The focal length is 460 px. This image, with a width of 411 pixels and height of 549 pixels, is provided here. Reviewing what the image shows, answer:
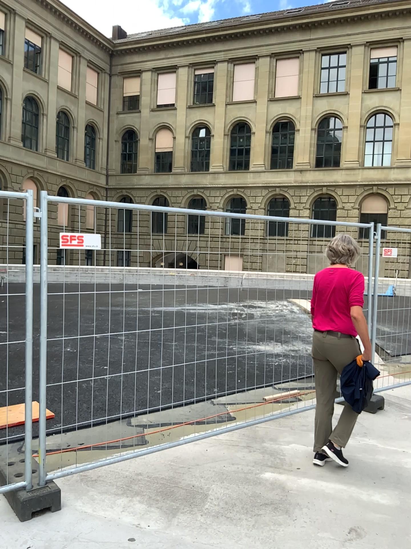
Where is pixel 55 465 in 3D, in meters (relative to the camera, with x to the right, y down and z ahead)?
(-1.12, 1.43, 3.41)

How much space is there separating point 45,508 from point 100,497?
0.35 metres

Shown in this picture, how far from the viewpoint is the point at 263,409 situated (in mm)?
4695

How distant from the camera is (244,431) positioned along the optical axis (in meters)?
4.15

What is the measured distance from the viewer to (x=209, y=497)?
9.92 ft

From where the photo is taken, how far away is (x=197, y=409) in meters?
4.62

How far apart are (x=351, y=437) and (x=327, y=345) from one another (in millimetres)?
1211

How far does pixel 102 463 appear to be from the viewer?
11.3 feet

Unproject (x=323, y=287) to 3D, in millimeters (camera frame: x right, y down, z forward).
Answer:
(882, 109, 3451)

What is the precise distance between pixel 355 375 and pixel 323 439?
55cm

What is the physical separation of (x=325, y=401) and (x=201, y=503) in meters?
1.19

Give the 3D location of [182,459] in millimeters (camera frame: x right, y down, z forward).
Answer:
(-191, 1451, 3574)

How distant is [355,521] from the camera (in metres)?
2.78

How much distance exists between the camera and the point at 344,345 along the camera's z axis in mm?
3391

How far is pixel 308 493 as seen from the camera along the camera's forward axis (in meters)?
3.09

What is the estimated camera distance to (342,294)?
3.42m
